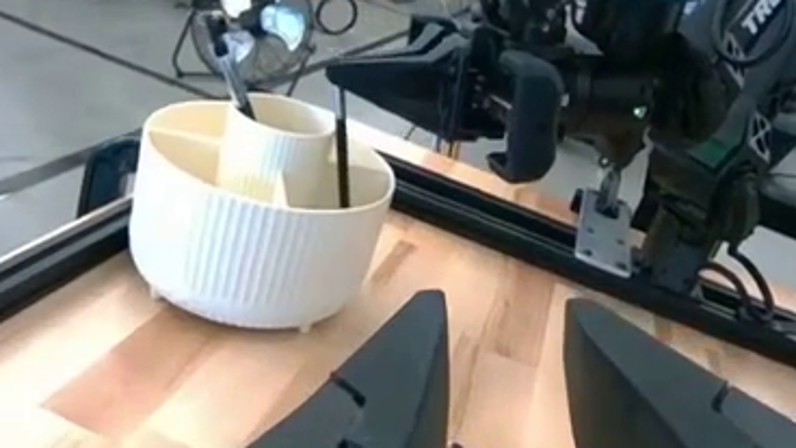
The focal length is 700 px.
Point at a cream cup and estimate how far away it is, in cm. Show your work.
Pixel: (260, 211)
Edges: (141, 149), (369, 263)
Size in the image = √((369 − 141)² + (263 − 149)²) = 255 px
Physical size ≈ 14.1 cm
Depth = focal length × physical size / size in the image = 700 × 14.1 / 255 = 38.7 cm
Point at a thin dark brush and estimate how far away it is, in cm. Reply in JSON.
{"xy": [342, 159], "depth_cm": 42.4}
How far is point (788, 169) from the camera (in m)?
0.957
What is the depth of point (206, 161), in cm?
41.1
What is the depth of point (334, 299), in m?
0.414
